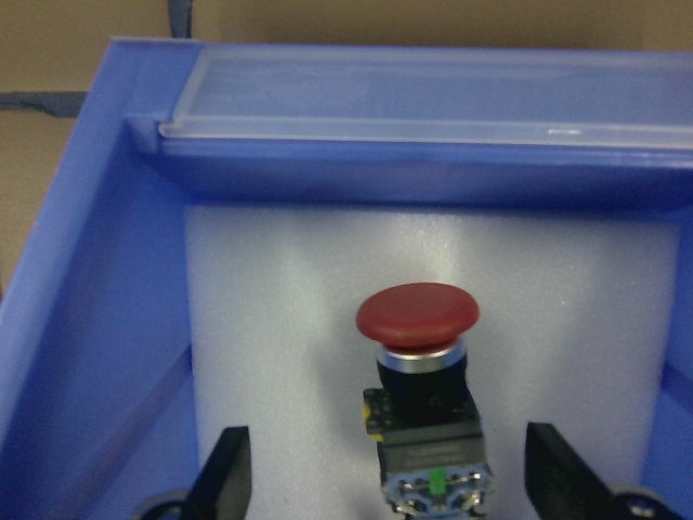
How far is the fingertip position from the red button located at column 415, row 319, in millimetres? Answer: It's 40 millimetres.
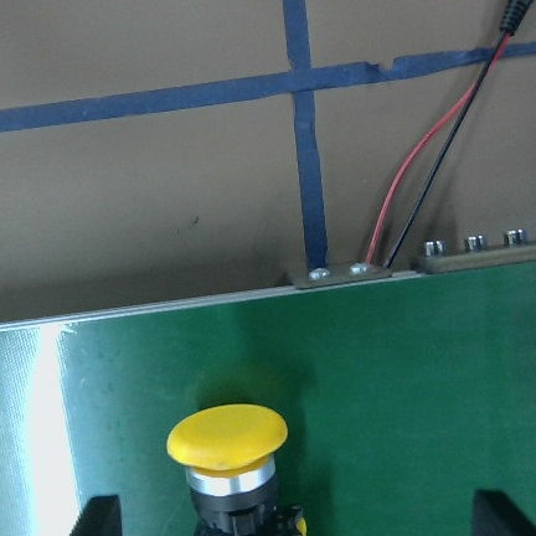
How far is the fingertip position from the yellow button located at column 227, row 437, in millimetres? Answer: It's 40 millimetres.
